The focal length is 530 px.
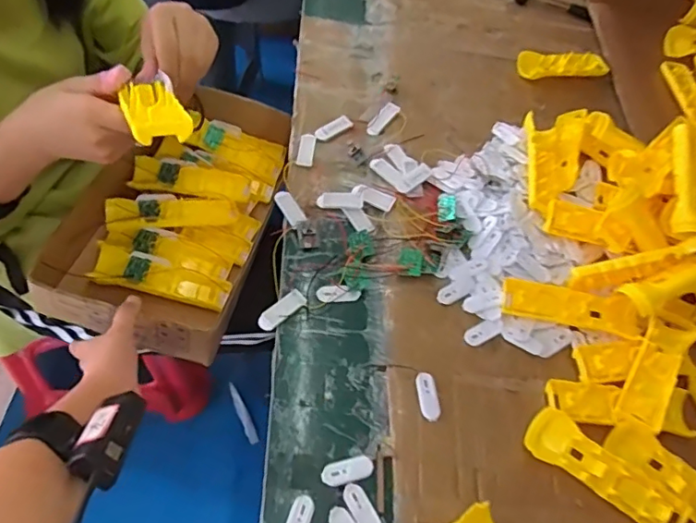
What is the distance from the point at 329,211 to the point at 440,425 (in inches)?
11.27

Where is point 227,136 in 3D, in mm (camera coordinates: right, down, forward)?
(-183, -190, 809)

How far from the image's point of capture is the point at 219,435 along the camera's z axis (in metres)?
1.208

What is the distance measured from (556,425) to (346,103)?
0.511m

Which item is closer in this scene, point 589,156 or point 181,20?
point 181,20

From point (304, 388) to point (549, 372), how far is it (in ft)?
0.888

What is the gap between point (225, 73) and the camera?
4.790 feet

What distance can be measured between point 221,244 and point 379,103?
30.1 centimetres

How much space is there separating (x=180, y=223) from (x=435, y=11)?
56.5 cm

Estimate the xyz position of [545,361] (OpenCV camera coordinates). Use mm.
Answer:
(220, 112, 595)

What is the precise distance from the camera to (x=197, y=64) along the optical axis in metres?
0.485

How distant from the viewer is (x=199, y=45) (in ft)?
1.600

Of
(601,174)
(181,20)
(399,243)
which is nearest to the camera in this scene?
(181,20)

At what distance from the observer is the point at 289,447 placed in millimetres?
518

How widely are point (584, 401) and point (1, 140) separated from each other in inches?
24.23

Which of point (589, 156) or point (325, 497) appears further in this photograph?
point (589, 156)

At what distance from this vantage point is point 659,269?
24.61 inches

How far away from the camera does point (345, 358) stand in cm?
57.4

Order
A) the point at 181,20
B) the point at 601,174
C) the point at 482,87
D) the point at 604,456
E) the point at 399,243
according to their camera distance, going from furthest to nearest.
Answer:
the point at 482,87 > the point at 601,174 > the point at 399,243 > the point at 604,456 > the point at 181,20

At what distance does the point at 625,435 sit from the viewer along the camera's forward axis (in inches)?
21.55

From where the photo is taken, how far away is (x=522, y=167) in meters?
0.694

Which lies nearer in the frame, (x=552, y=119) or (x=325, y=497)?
(x=325, y=497)

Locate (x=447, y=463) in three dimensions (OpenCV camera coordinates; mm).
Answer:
(98, 199, 526)
